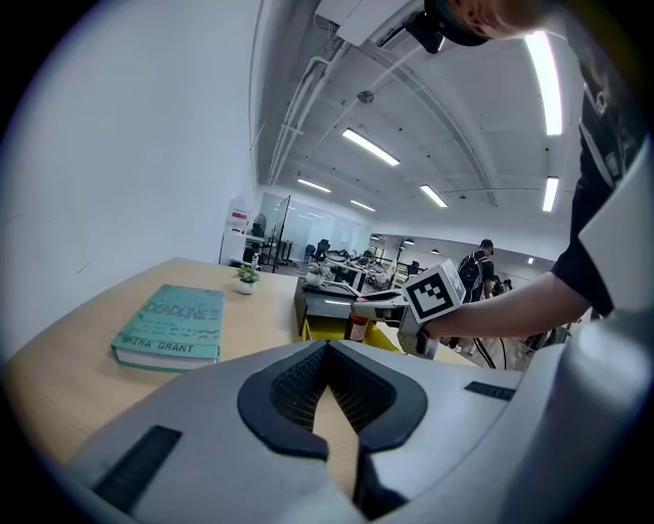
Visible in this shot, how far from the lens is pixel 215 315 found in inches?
10.62

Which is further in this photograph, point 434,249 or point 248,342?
point 434,249

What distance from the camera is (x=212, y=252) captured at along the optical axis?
144.6 cm

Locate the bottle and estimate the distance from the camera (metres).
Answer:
(358, 324), 0.314 metres

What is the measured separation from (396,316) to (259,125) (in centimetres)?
301.2

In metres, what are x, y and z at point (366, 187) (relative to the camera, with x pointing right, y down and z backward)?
(1.526, -2.875, -5.589)

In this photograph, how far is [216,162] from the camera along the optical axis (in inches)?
36.45

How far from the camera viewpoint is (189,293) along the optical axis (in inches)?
12.03

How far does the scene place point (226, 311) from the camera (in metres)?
0.354

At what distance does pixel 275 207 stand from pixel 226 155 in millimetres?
4311

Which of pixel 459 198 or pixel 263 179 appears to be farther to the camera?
pixel 263 179

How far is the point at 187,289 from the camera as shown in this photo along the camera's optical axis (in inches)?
12.53

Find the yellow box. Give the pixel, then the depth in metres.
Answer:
(324, 329), 0.380 metres

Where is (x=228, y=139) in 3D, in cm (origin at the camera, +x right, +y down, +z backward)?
(-84.8, -104.6, -98.3)

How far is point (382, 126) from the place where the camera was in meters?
2.492

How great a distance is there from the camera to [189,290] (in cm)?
31.8

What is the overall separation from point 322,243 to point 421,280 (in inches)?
210.09

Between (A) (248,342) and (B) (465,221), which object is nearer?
(A) (248,342)

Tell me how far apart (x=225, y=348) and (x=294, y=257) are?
5458 mm
